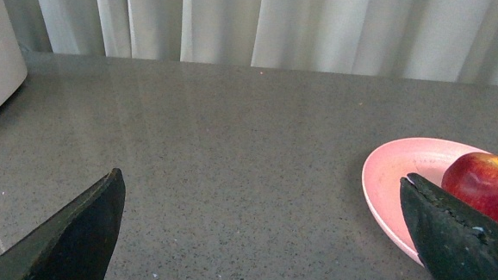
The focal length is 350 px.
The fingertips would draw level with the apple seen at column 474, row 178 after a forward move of 19.6cm.
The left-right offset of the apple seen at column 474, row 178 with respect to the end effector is 25.0cm to the right.
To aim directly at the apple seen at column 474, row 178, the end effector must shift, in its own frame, down.
